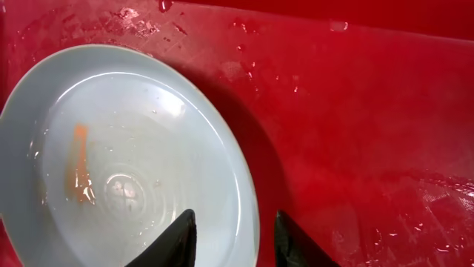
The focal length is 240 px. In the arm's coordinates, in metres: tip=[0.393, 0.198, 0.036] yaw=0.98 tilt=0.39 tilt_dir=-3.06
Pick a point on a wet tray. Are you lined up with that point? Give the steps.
Wet tray: pixel (355, 110)
Where the gripper would land: (252, 187)
Error right in the image ≈ 0.050 m
Error up in the image ≈ 0.043 m
Image right, in the arm's axes = (cos(yaw), sin(yaw)) = (cos(0.98), sin(0.98)) = (0.557, 0.830)
Image up, in the arm's axes = (-sin(yaw), cos(yaw)) = (-0.830, 0.557)
Move = error right × image right + error up × image up = 0.050 × (0.557, 0.830) + 0.043 × (-0.830, 0.557) = (-0.008, 0.065) m
Target = tip + move = (0.393, 0.198) + (-0.008, 0.065) = (0.385, 0.263) m
Distance to move = √((-0.008)² + 0.065²) = 0.065 m
Lined up (within 0.02 m)? 0.065 ≥ 0.02, so no
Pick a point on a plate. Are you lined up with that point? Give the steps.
Plate: pixel (127, 163)
Where the gripper would land: (252, 187)
Error right in the image ≈ -0.082 m
Error up in the image ≈ 0.006 m
Image right, in the arm's axes = (cos(yaw), sin(yaw)) = (cos(0.98), sin(0.98)) = (0.557, 0.830)
Image up, in the arm's axes = (-sin(yaw), cos(yaw)) = (-0.830, 0.557)
Move = error right × image right + error up × image up = -0.082 × (0.557, 0.830) + 0.006 × (-0.830, 0.557) = (-0.051, -0.065) m
Target = tip + move = (0.393, 0.198) + (-0.051, -0.065) = (0.342, 0.133) m
Distance to move = √((-0.051)² + (-0.065)²) = 0.083 m
Lined up (within 0.02 m)? 0.083 ≥ 0.02, so no
